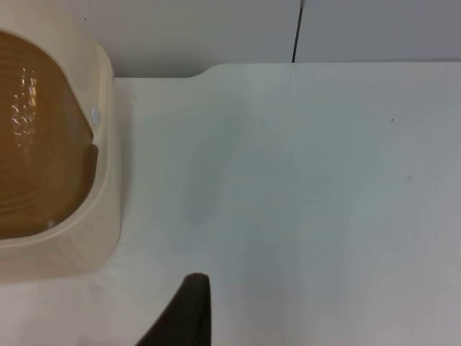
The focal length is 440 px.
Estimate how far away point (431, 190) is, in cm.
55.6
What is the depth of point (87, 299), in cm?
48.9
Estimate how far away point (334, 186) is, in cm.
56.1
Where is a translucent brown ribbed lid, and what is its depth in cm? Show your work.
Location: (48, 154)
Endpoints: (48, 56), (48, 228)
Size in pixels = 228 − 56 = 172 px
Physical size ≈ 14.6 cm
Depth = focal length × physical size / size in pixels = 440 × 14.6 / 172 = 37.3 cm
